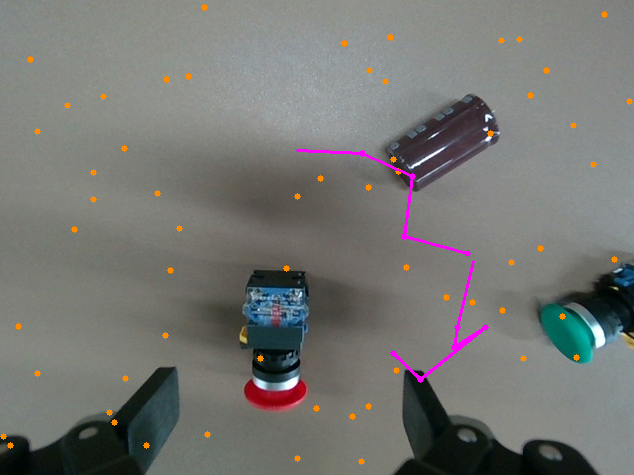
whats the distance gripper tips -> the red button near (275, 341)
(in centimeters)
About 5.7 cm
